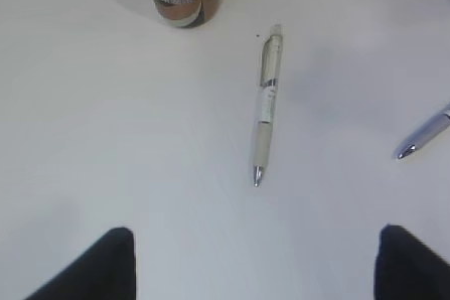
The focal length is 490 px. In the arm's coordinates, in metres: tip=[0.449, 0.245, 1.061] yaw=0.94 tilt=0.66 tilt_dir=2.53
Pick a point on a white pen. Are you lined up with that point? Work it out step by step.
White pen: at (266, 103)
Going straight down, the gripper lands at: (252, 274)
Error right in the picture ≈ 0.010 m
Error up in the picture ≈ 0.139 m
Picture right, in the arm's axes = (cos(yaw), sin(yaw)) = (cos(0.94), sin(0.94)) = (0.590, 0.808)
Picture up, in the arm's axes = (-sin(yaw), cos(yaw)) = (-0.808, 0.590)
Move = error right × picture right + error up × picture up = 0.010 × (0.590, 0.808) + 0.139 × (-0.808, 0.590) = (-0.106, 0.090) m
New position = tip + move = (0.449, 0.245) + (-0.106, 0.090) = (0.343, 0.335) m
Length of the move = √((-0.106)² + 0.090²) = 0.139 m
Lined up (within 0.02 m)? 0.139 ≥ 0.02, so no
